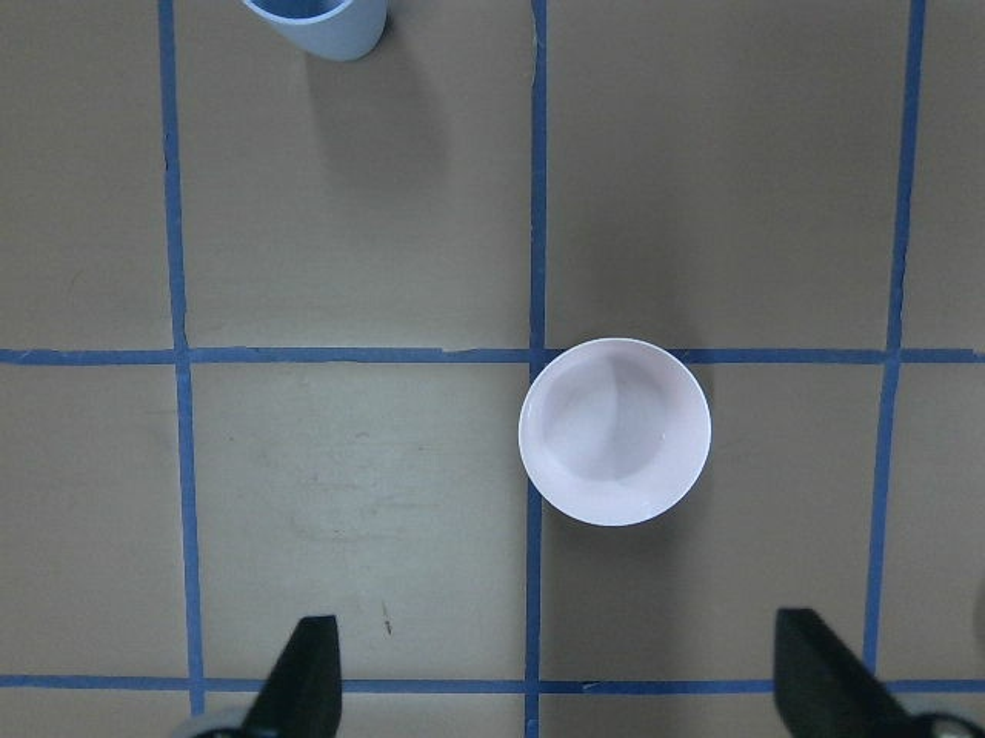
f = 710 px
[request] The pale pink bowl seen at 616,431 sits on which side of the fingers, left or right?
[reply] right
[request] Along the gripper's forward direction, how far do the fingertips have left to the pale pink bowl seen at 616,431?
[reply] about 0.33 metres
